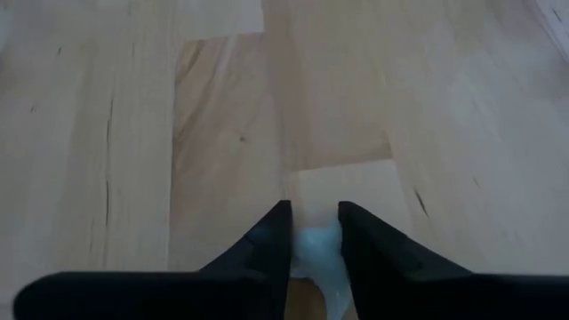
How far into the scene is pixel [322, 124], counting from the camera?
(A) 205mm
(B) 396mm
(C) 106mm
(C)
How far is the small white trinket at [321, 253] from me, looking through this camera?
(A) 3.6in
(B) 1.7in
(A)
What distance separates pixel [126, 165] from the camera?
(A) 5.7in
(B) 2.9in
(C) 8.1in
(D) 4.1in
(D)
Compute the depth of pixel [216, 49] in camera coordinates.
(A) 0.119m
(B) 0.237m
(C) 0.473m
(A)
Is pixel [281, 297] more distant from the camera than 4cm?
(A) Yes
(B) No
(A)
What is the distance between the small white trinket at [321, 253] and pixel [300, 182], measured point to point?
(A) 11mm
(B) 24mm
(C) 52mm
(B)
